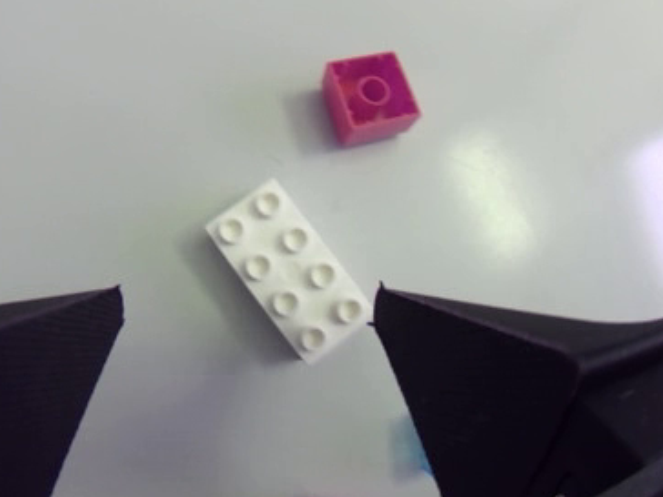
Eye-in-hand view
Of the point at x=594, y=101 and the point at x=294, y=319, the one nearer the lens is the point at x=294, y=319.
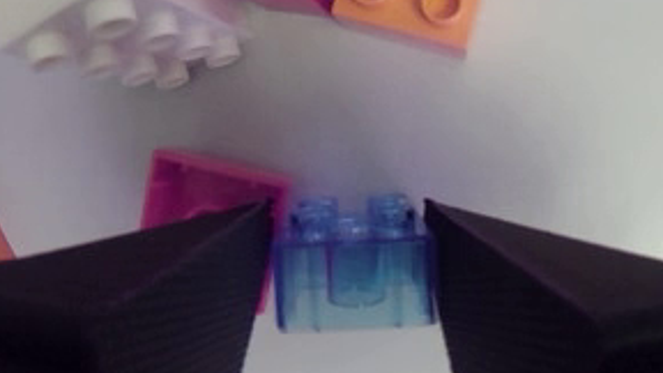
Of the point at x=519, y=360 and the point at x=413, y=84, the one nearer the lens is the point at x=519, y=360.
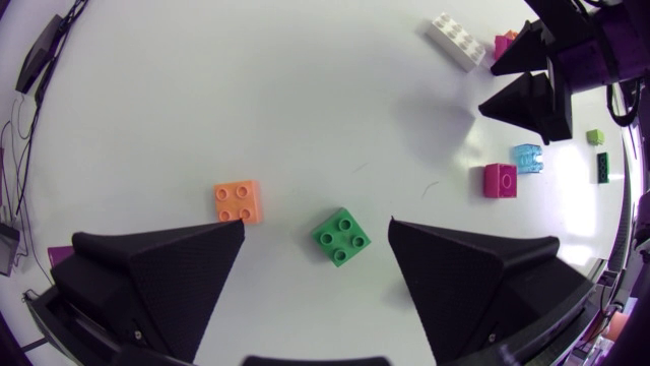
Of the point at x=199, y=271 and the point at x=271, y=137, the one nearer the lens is the point at x=199, y=271.
